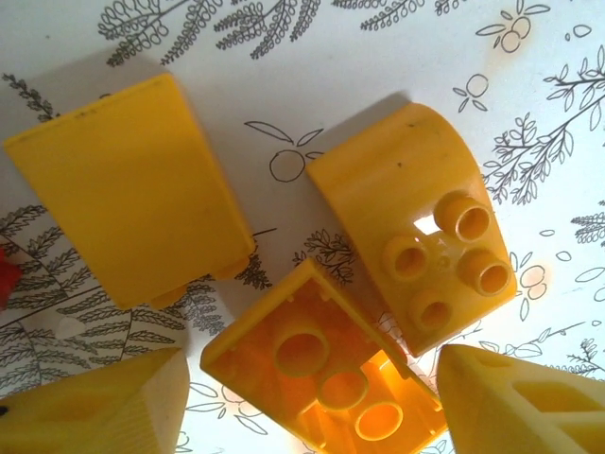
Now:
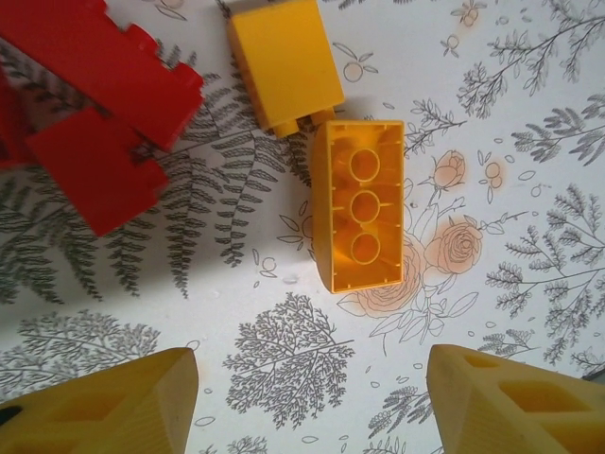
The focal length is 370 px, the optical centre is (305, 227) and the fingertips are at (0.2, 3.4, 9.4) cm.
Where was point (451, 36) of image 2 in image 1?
[475, 75]
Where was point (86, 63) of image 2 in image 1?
out of view
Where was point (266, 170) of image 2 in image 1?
[153, 330]
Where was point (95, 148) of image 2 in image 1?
out of view
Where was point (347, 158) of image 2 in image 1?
[269, 356]
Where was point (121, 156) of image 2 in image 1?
out of view
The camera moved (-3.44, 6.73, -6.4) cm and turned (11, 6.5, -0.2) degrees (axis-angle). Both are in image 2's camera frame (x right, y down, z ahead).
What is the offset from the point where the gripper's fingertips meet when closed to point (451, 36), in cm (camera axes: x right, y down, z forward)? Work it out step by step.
Match in image 1: (475, 75)
Lens distortion: small
With the camera's turn undone = (475, 75) rotated by (-11, -6.5, 0.2) degrees = (419, 158)
Parallax in y = 158 - 36 = 122 px
Pixels from centre = 158 - 227 = -69 px
Depth = (focal length * move down - pixels from centre * move ahead) / parallax = (370 * 6.73 - (-69) * (-6.4)) / 122 = (2490.1 - 441.6) / 122 = 2048.5 / 122 = 16.8 cm
Right of the camera = (x - centre x) * depth / focal length = (451 - 305) * 16.8 / 370 = 6.6 cm
Down from the camera = (y - centre y) * depth / focal length = (36 - 227) * 16.8 / 370 = -8.7 cm
Offset = (right, down, depth) - fingertips = (6.6, -8.7, 16.8) - (0.2, 3.4, 9.4) = (6.4, -12.1, 7.4) cm
Between the fingers? no
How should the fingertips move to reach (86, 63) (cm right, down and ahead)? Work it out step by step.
Match in image 1: out of view, so can't triangulate
Depth: about 9.7 cm
Right of the camera = (x - centre x) * depth / focal length = (86 - 305) * 9.7 / 370 = -5.7 cm
Down from the camera = (y - centre y) * depth / focal length = (63 - 227) * 9.7 / 370 = -4.3 cm
Offset = (right, down, depth) - fingertips = (-5.7, -4.3, 9.7) - (0.2, 3.4, 9.4) = (-5.9, -7.7, 0.3) cm
Between the fingers? no
